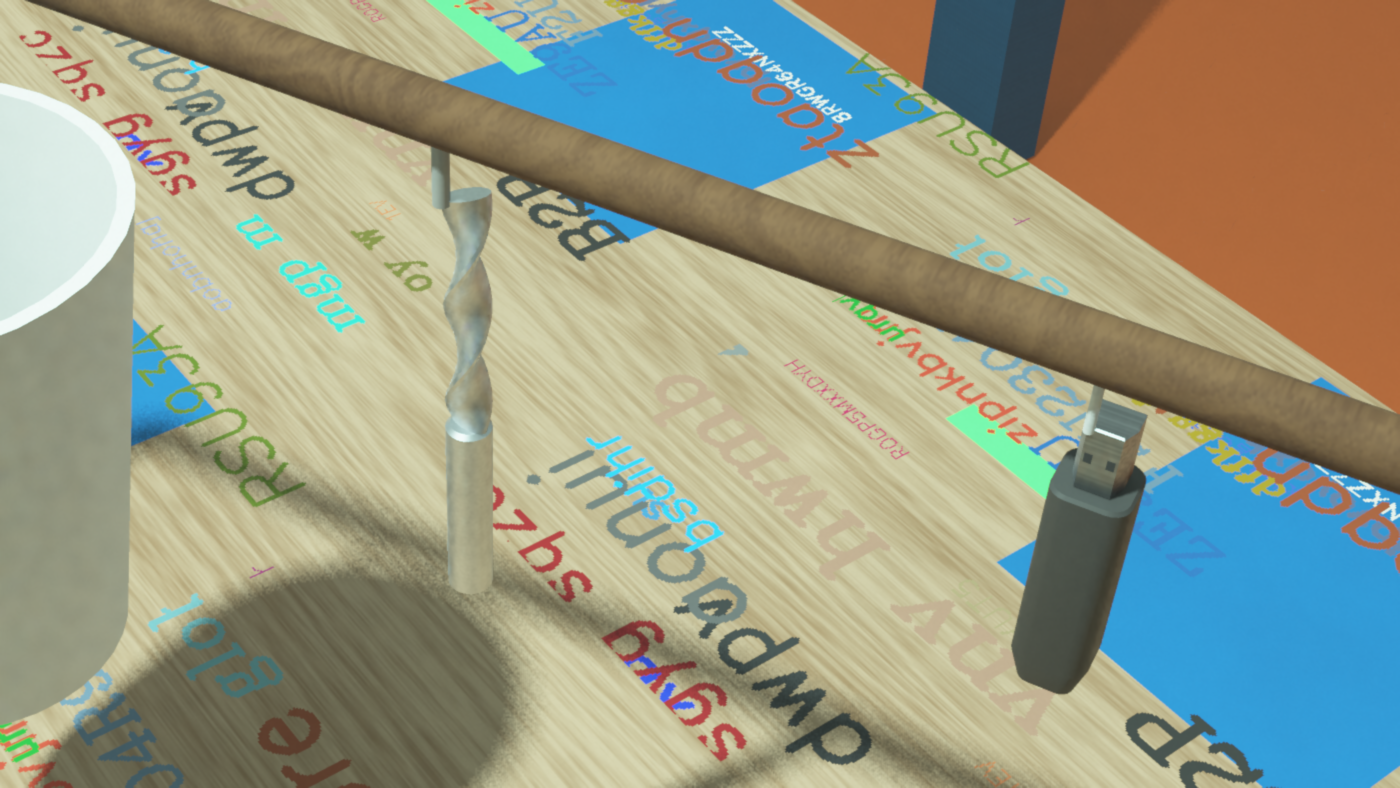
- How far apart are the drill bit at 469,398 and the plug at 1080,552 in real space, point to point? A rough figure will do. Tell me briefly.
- roughly 4 inches
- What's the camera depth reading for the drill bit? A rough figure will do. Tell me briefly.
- I'd estimate 14 inches.
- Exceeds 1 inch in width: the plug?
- Nope.
